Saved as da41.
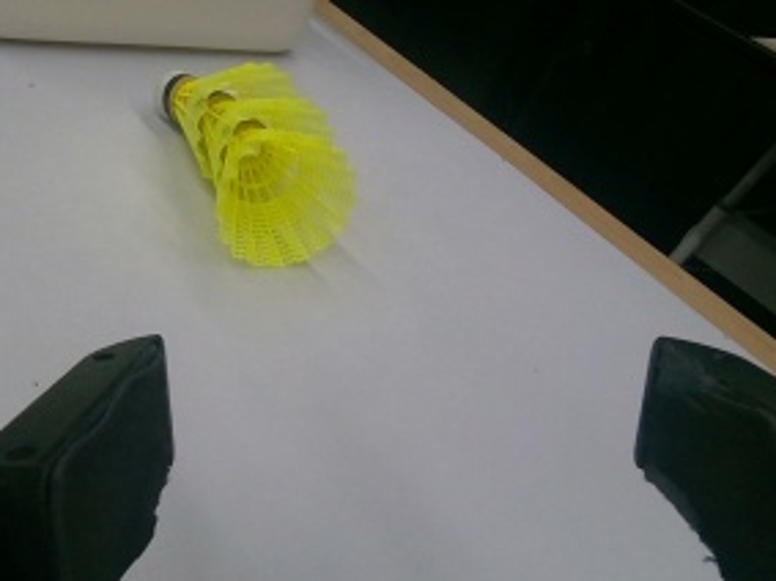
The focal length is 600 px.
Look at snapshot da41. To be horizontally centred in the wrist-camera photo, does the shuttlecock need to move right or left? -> right
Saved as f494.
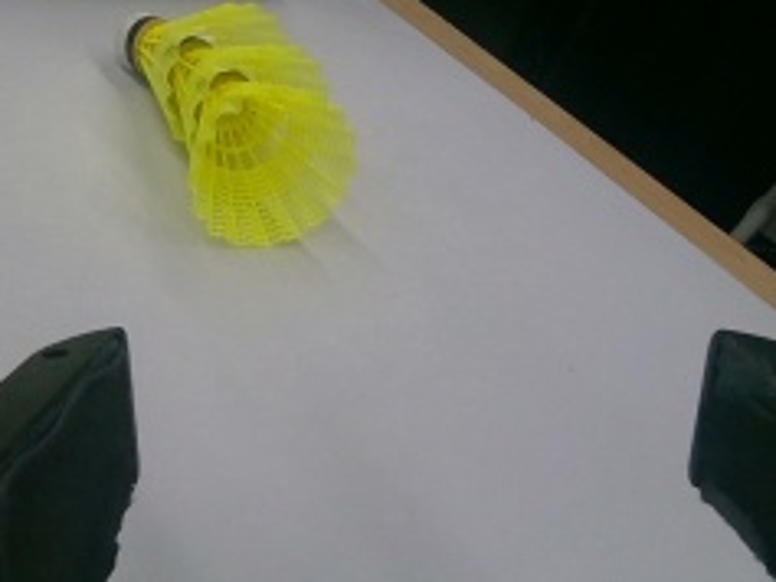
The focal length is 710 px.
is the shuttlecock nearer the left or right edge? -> left
